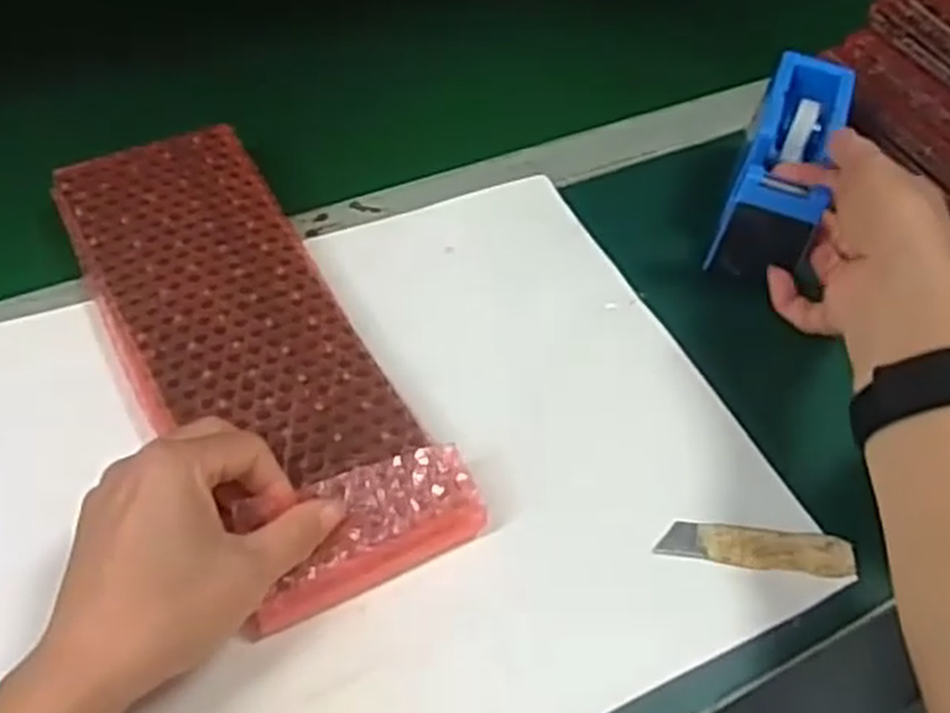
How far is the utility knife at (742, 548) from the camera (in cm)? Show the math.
Edges: (661, 537), (856, 559)
Actual size across the line of sight ≈ 8.9 cm
Size in pixels = √((856 - 661)² + (559 - 537)²) = 196 px
Focal length ≈ 920 px
Depth = focal length · actual size / size in pixels = 920 · 8.9 / 196 = 41.8 cm
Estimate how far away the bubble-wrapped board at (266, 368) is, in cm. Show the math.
Edges: (162, 140), (373, 585)
Actual size across the line of sight ≈ 24.2 cm
Size in pixels = √((373 - 162)² + (585 - 140)²) = 492 px
Depth = focal length · actual size / size in pixels = 920 · 24.2 / 492 = 45.3 cm
